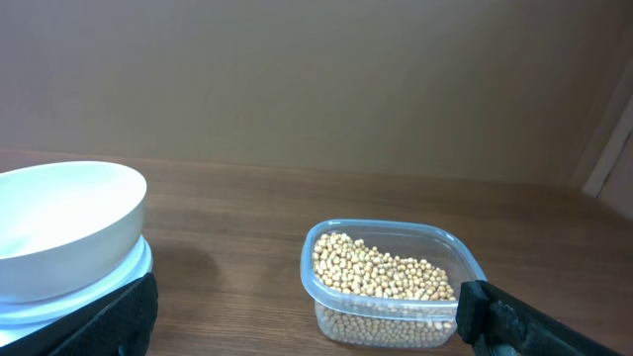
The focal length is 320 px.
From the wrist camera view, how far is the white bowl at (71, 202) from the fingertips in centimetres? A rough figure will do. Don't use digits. thirty-seven centimetres
